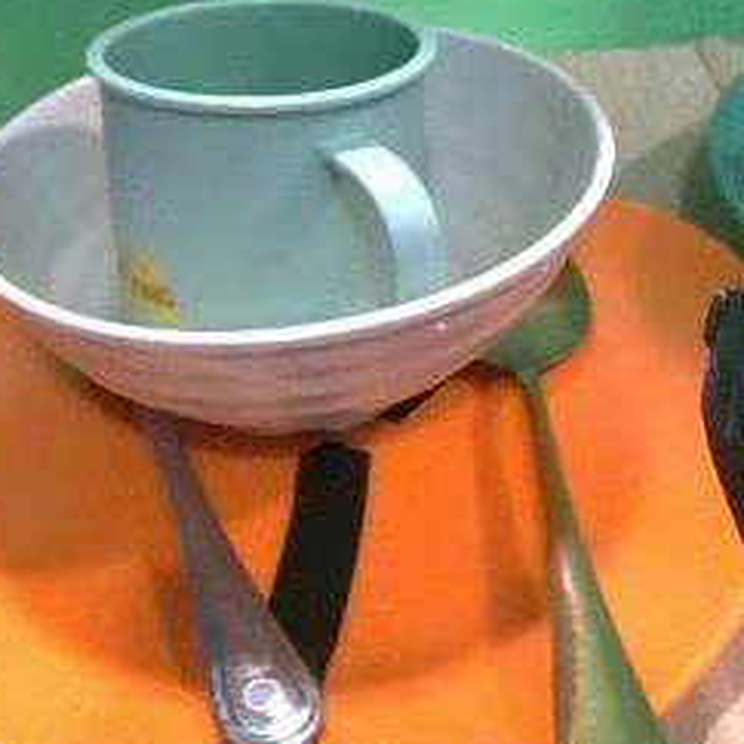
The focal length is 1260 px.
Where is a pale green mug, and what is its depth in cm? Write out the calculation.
Position in the image: (259, 118)
Edges: (109, 170), (425, 152)
Size in pixels = √((425 − 109)² + (170 − 152)²) = 317 px
Actual size ≈ 7.2 cm
Depth = focal length × actual size / size in pixels = 1260 × 7.2 / 317 = 28.6 cm
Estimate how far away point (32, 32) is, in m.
0.483
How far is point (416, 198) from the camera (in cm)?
25.2
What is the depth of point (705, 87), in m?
0.449
